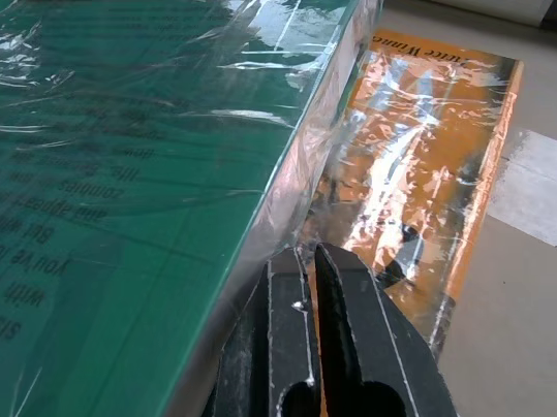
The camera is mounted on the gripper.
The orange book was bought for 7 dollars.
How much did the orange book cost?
7 dollars
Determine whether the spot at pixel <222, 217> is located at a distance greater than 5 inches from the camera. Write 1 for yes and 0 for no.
0
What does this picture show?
A dark two-fingered gripper is positioned at the edge of a plastic-wrapped green book, with a shiny orange book lying on a pale surface beside it.
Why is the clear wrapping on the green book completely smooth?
It isn't smooth; it's wrinkled.
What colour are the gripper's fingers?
Black or dark grey
